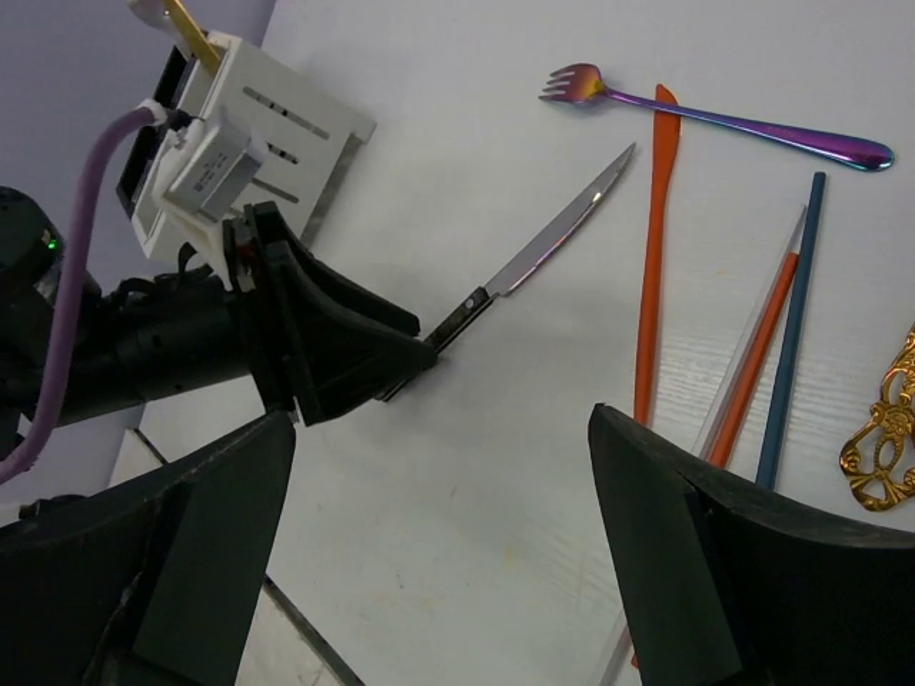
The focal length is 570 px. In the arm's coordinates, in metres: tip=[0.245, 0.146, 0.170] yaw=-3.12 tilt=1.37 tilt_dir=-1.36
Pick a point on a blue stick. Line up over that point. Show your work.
Blue stick: pixel (794, 329)
Where the gripper would land: (680, 488)
Error right in the image ≈ 0.060 m
Error up in the image ≈ 0.055 m
Image right, in the arm's axes = (cos(yaw), sin(yaw)) = (cos(-3.12), sin(-3.12)) = (-1.000, -0.022)
Image up, in the arm's axes = (-sin(yaw), cos(yaw)) = (0.022, -1.000)
Move = error right × image right + error up × image up = 0.060 × (-1.000, -0.022) + 0.055 × (0.022, -1.000) = (-0.059, -0.056) m
Target = tip + move = (0.245, 0.146) + (-0.059, -0.056) = (0.186, 0.090) m
Distance to move = √((-0.059)² + (-0.056)²) = 0.081 m
Already lined up (within 0.02 m)? 0.081 ≥ 0.02, so no
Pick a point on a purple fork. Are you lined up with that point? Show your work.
Purple fork: pixel (715, 123)
Where the gripper would land: (680, 488)
Error right in the image ≈ 0.054 m
Error up in the image ≈ 0.169 m
Image right, in the arm's axes = (cos(yaw), sin(yaw)) = (cos(-3.12), sin(-3.12)) = (-1.000, -0.022)
Image up, in the arm's axes = (-sin(yaw), cos(yaw)) = (0.022, -1.000)
Move = error right × image right + error up × image up = 0.054 × (-1.000, -0.022) + 0.169 × (0.022, -1.000) = (-0.050, -0.170) m
Target = tip + move = (0.245, 0.146) + (-0.050, -0.170) = (0.195, -0.024) m
Distance to move = √((-0.050)² + (-0.170)²) = 0.177 m
Lined up (within 0.02 m)? 0.177 ≥ 0.02, so no
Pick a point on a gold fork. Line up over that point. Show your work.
Gold fork: pixel (888, 429)
Where the gripper would land: (680, 488)
Error right in the image ≈ 0.080 m
Error up in the image ≈ 0.009 m
Image right, in the arm's axes = (cos(yaw), sin(yaw)) = (cos(-3.12), sin(-3.12)) = (-1.000, -0.022)
Image up, in the arm's axes = (-sin(yaw), cos(yaw)) = (0.022, -1.000)
Move = error right × image right + error up × image up = 0.080 × (-1.000, -0.022) + 0.009 × (0.022, -1.000) = (-0.080, -0.011) m
Target = tip + move = (0.245, 0.146) + (-0.080, -0.011) = (0.165, 0.135) m
Distance to move = √((-0.080)² + (-0.011)²) = 0.081 m
Already lined up (within 0.02 m)? 0.081 ≥ 0.02, so no
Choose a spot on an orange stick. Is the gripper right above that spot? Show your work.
Orange stick: pixel (655, 257)
Where the gripper would land: (680, 488)
Error right in the image ≈ 0.011 m (measured parallel to the ground, though from here the point appears left of the landing spot)
Error up in the image ≈ 0.110 m
Image right, in the arm's axes = (cos(yaw), sin(yaw)) = (cos(-3.12), sin(-3.12)) = (-1.000, -0.022)
Image up, in the arm's axes = (-sin(yaw), cos(yaw)) = (0.022, -1.000)
Move = error right × image right + error up × image up = 0.011 × (-1.000, -0.022) + 0.110 × (0.022, -1.000) = (-0.009, -0.110) m
Target = tip + move = (0.245, 0.146) + (-0.009, -0.110) = (0.236, 0.036) m
Distance to move = √((-0.009)² + (-0.110)²) = 0.110 m
Lined up (within 0.02 m)? 0.110 ≥ 0.02, so no
